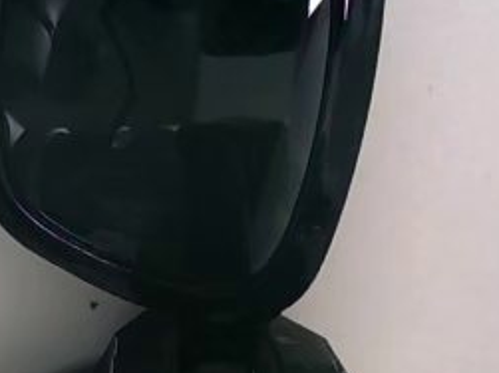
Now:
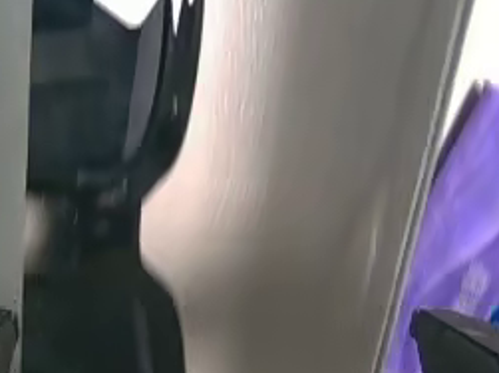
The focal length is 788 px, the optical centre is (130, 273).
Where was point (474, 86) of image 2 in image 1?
out of view
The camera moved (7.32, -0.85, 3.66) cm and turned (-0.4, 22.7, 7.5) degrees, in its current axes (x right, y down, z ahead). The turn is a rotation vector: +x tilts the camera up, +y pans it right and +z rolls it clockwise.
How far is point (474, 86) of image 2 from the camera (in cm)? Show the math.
In image 1: out of view, so can't triangulate
Depth by eye ≈ 21.7 cm
